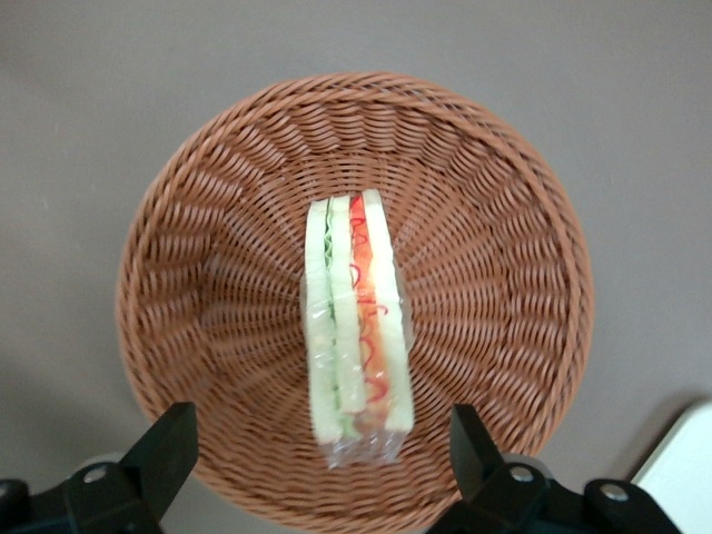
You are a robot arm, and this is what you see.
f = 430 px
Input: From the camera's view, to reach the sandwich at (356, 322), which way must the basket at (199, 279) travel horizontally? Return JSON.
Output: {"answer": "right"}
Input: Which vertical direction in the image should the gripper move in to avoid contact with the sandwich at (356, 322)? Return JSON.
Output: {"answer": "down"}
